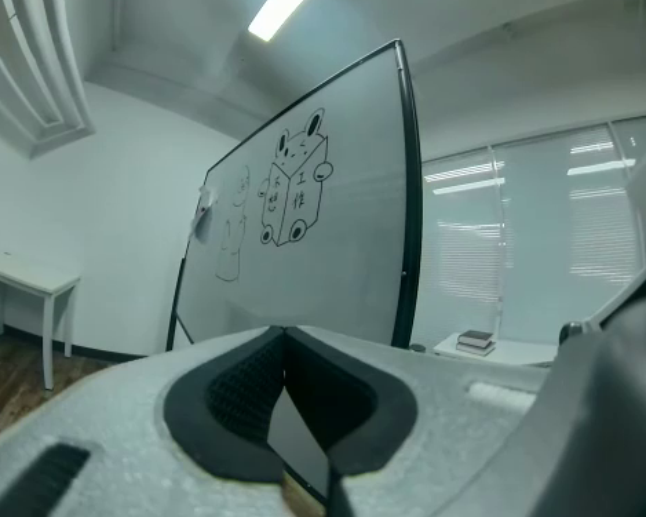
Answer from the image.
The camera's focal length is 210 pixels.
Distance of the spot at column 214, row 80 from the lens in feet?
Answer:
5.5
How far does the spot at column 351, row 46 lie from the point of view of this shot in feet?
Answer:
4.9
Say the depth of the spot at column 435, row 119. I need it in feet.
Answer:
6.0
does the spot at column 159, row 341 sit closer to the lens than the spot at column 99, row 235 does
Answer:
no
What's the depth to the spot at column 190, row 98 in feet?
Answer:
5.1
